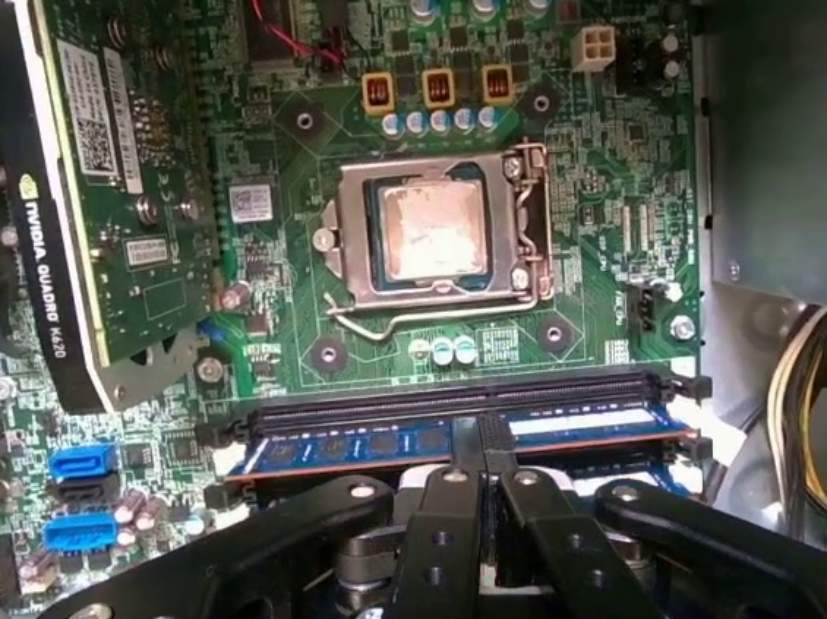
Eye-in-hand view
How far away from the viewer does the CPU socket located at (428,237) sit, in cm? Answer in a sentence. The distance from the camera to the CPU socket located at (428,237) is 18.2 cm.
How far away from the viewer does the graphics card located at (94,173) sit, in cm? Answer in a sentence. The distance from the camera to the graphics card located at (94,173) is 11.7 cm.
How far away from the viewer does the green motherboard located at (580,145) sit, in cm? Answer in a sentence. The distance from the camera to the green motherboard located at (580,145) is 18.5 cm.
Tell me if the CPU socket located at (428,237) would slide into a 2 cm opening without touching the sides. no
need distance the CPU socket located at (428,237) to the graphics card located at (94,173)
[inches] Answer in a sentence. Going straight from the CPU socket located at (428,237) to the graphics card located at (94,173) covers 3.7 in.
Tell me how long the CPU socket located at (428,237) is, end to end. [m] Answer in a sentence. At full length, the CPU socket located at (428,237) measures close to 0.073 m.
